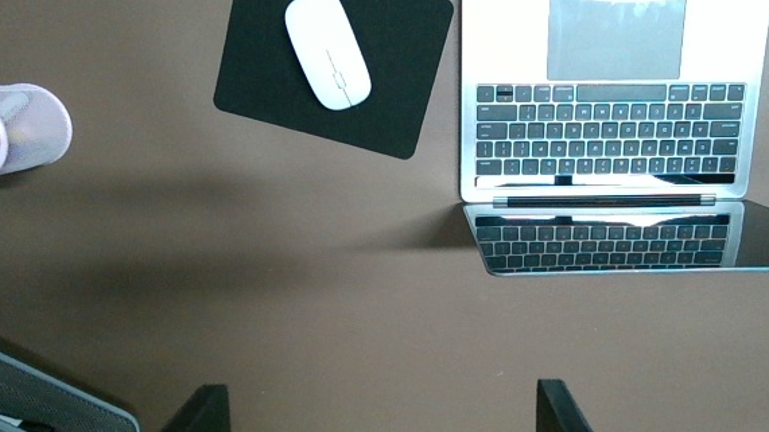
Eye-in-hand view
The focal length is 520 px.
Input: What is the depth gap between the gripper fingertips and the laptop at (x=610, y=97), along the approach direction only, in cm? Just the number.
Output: 36.7
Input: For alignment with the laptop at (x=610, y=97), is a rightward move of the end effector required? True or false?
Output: true
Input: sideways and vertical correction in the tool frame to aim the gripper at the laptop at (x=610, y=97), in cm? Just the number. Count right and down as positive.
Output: [20.1, -13.0]
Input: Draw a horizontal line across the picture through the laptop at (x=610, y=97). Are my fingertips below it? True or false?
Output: true
